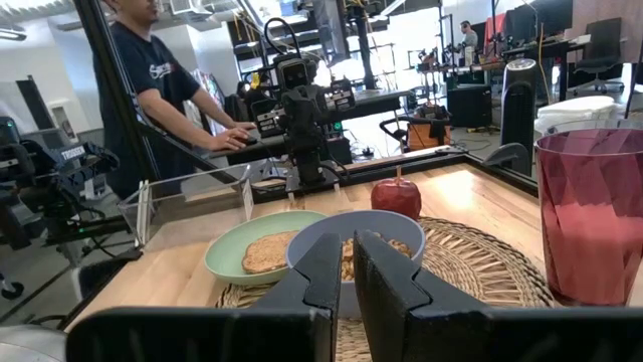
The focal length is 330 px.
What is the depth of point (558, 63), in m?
4.00
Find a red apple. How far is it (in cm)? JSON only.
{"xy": [396, 196], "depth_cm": 45.8}
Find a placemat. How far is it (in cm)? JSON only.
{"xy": [467, 257], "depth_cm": 41.6}
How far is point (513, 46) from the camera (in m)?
3.98
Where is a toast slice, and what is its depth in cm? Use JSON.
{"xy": [264, 259], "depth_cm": 47.3}
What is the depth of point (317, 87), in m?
0.56
